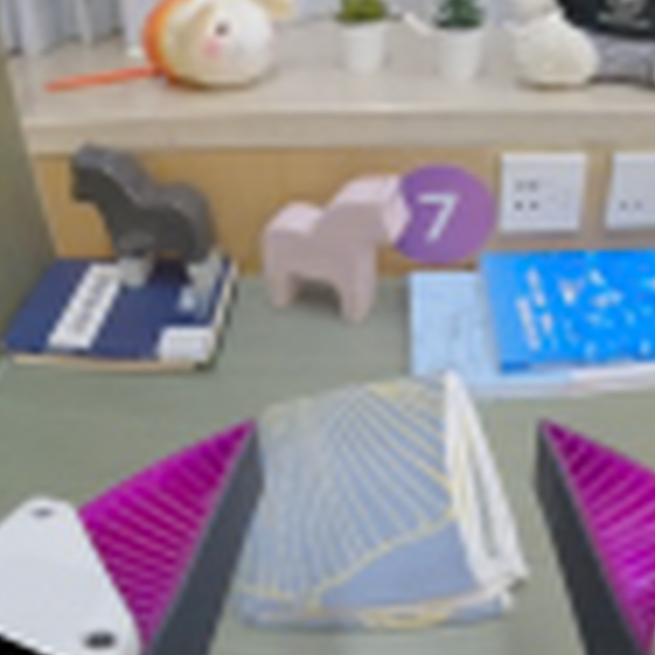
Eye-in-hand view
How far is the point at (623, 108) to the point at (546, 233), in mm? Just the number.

157

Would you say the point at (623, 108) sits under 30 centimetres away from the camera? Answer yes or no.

no

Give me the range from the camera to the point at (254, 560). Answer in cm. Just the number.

40.8

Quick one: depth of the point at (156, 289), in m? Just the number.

0.634

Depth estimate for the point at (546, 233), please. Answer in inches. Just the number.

24.2

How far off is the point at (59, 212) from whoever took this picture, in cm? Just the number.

67.4

